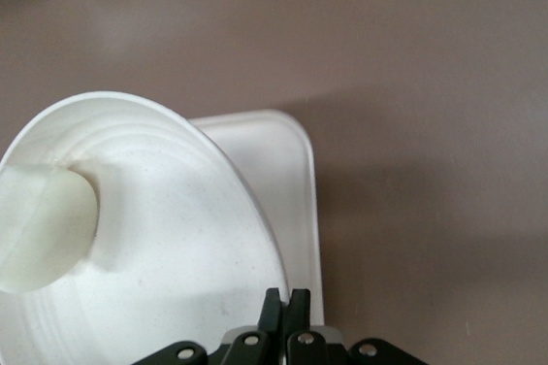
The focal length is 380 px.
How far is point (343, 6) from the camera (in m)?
0.245
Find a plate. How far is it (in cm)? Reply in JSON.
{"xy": [165, 258], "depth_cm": 19.0}
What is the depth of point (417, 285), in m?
0.236
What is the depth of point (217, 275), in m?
0.179
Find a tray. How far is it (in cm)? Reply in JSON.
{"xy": [291, 181], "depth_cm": 25.5}
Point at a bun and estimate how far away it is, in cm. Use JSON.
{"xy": [39, 229], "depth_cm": 18.6}
